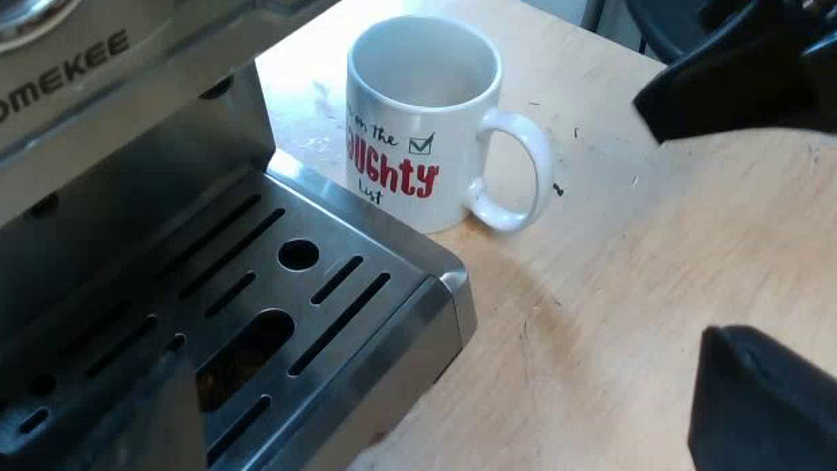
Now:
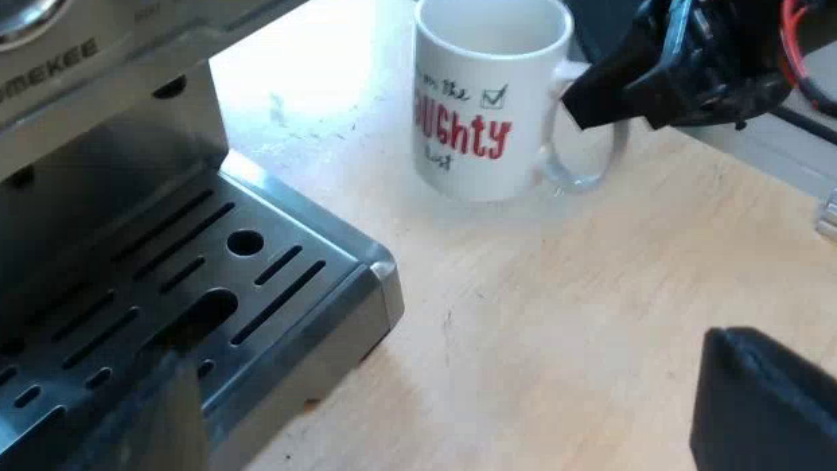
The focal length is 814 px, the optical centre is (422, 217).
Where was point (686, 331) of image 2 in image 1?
[792, 335]
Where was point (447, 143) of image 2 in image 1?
moved
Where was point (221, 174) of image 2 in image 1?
[268, 176]
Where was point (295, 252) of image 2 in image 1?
[355, 264]
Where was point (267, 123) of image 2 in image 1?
[312, 114]
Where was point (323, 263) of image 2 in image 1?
[387, 275]
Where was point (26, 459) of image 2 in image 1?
on the gripper
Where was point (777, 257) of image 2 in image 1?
out of view
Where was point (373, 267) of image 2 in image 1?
[443, 278]
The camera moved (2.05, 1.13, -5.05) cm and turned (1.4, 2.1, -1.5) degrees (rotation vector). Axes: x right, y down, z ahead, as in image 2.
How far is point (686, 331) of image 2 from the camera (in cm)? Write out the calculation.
Match in image 1: (792, 335)
Lens distortion: small
Without the rotation = (792, 335) rotated by (-1.4, -2.1, 1.5) degrees = (755, 363)
Parallax in x = 755 - 686 = 69 px
Pixels from centre = 755 - 422 = 333 px
Depth = (focal length * move right - pixels from centre * move ahead) / parallax = (814 * 2.05 - 333 * (-5.05)) / 69 = (1668.7 - (-1681.65)) / 69 = 3350.35 / 69 = 48.6 cm
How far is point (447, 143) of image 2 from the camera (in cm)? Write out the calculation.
Match in image 1: it moved, so can't triangulate
Depth by eye: about 43.8 cm
